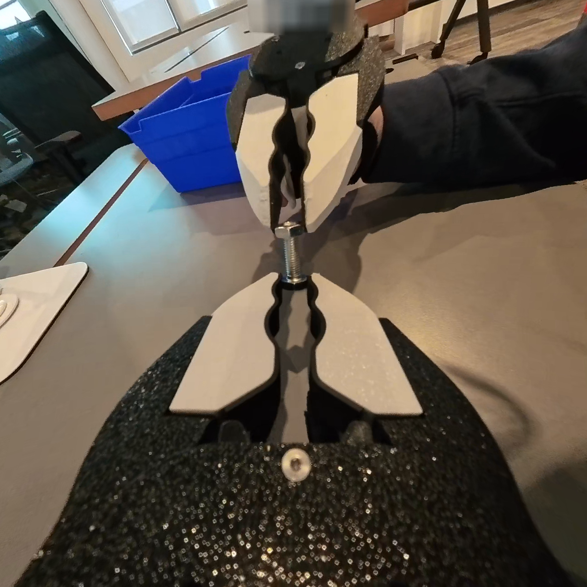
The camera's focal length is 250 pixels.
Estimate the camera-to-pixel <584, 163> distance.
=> 19.6 centimetres.
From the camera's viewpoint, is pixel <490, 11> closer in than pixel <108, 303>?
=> No.
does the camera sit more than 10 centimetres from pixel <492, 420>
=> Yes.
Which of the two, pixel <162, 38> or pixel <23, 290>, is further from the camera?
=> Pixel <162, 38>.
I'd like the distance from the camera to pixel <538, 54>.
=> 17.4 centimetres.
